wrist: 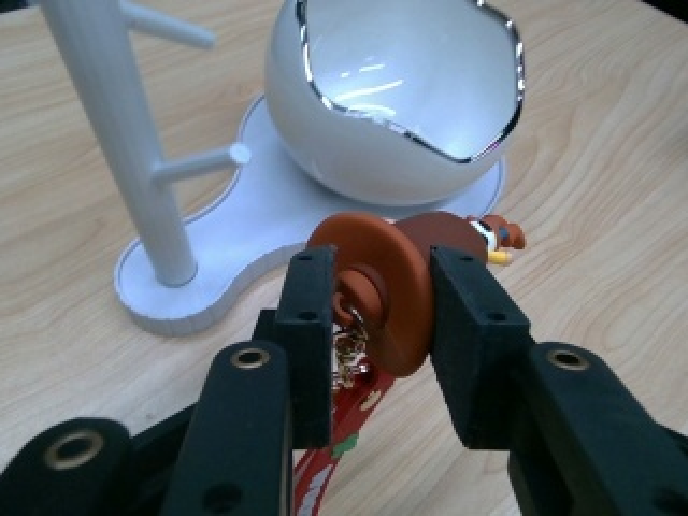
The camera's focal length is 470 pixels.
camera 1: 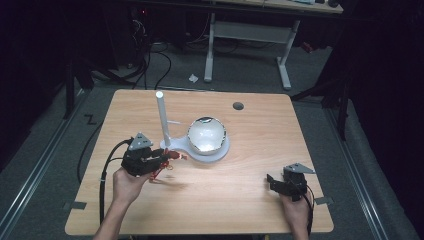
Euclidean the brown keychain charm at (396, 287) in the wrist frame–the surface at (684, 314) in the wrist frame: 0.251 m
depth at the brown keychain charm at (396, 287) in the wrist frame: 0.089 m
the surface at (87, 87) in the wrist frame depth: 0.137 m
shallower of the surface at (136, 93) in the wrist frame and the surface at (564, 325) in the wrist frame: the surface at (136, 93) in the wrist frame
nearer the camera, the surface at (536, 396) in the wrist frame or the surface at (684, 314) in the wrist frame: the surface at (536, 396) in the wrist frame
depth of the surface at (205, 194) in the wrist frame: 0.277 m
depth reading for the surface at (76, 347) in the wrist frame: 0.216 m
